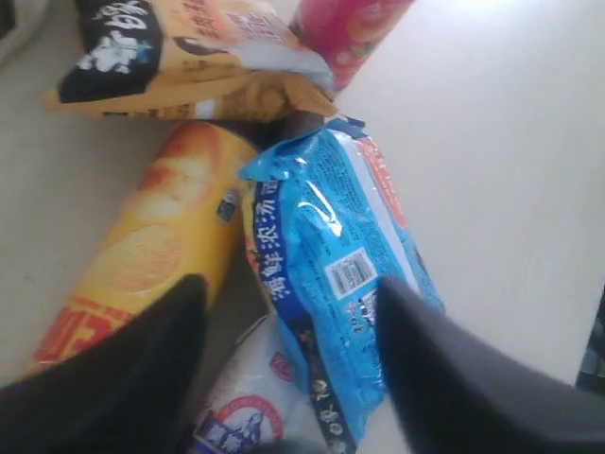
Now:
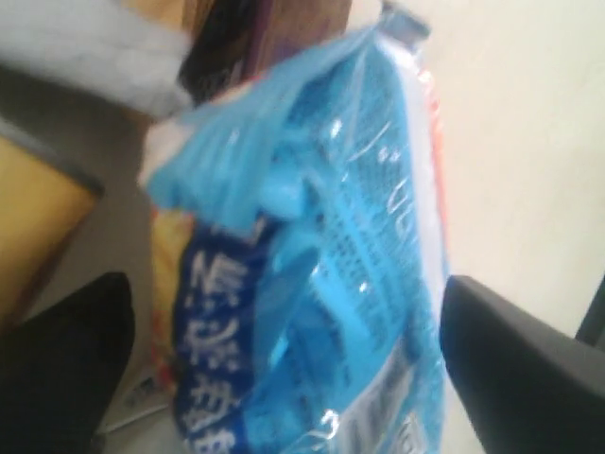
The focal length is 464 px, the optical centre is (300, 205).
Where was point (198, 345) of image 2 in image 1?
[263, 238]
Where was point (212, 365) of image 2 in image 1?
[269, 247]
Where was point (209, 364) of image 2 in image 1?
[268, 247]
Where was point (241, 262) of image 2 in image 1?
[271, 199]
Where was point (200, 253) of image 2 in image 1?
[258, 202]
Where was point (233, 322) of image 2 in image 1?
[274, 225]
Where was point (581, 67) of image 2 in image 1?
[522, 126]
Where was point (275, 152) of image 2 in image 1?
[276, 161]
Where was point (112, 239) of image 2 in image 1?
hidden
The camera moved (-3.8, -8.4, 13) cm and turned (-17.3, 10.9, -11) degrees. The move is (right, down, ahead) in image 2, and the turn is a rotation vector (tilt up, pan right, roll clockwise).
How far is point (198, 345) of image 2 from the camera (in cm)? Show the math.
In image 1: (263, 238)
Lens distortion: small
Corrected for the turn = (263, 238) rotated by (17.3, -10.9, 11) degrees = (177, 78)
Parallax in y = 78 - 345 = -267 px
Pixels from centre = 78 - 205 = -127 px
Depth = (focal length * move down - pixels from centre * move ahead) / parallax = (464 * (-8.4) - (-127) * 13) / (-267) = (-3897.6 - (-1651)) / (-267) = -2246.6 / (-267) = 8.4 cm
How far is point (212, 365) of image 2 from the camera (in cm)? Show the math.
In image 1: (269, 247)
Lens distortion: small
Corrected for the turn = (269, 247) rotated by (17.3, -10.9, 11) degrees = (182, 89)
Parallax in y = 89 - 365 = -276 px
Pixels from centre = 89 - 205 = -116 px
Depth = (focal length * move down - pixels from centre * move ahead) / parallax = (464 * (-8.4) - (-116) * 13) / (-276) = (-3897.6 - (-1508)) / (-276) = -2389.6 / (-276) = 8.7 cm
